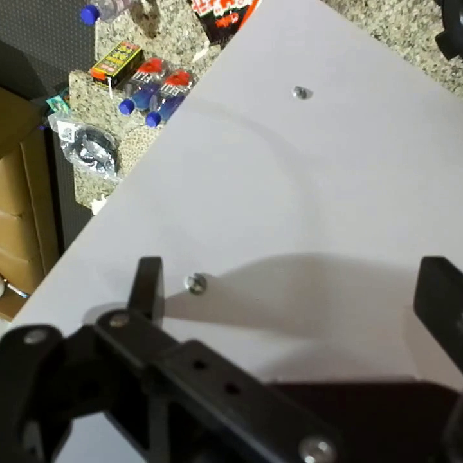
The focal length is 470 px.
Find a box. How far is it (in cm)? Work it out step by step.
Position in the image: (119, 62)
Opposite edges: (108, 53), (128, 77)
Size in the image = sqrt((128 - 108)**2 + (77 - 53)**2) = 31 px
Actual size ~ 6.7 cm
Distance = focal length * actual size / size in the image = 470 * 6.7 / 31 = 101.6 cm
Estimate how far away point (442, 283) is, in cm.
14.4
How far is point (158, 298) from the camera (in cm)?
13.5
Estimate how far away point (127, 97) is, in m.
1.047
